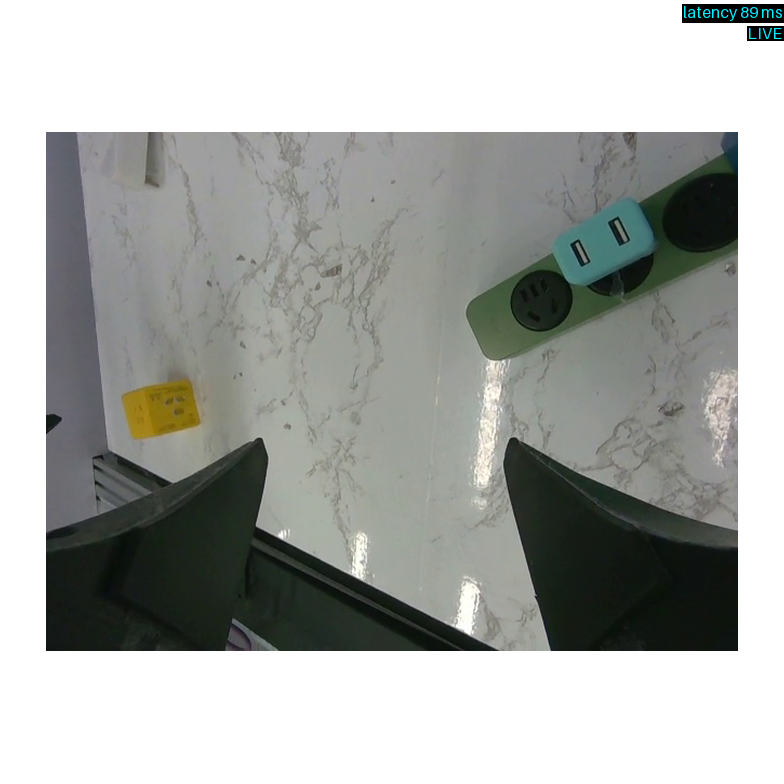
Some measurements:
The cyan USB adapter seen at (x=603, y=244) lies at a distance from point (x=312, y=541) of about 39.0 centimeters.
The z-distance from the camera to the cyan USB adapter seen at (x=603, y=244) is 19.5 centimeters.
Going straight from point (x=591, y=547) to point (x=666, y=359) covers 21.6 centimeters.
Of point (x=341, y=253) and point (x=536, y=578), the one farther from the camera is point (x=341, y=253).
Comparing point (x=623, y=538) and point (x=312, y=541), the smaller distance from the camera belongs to point (x=623, y=538).
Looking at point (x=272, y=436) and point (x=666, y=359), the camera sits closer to point (x=666, y=359).
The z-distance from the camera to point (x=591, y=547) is 8.6 centimeters.
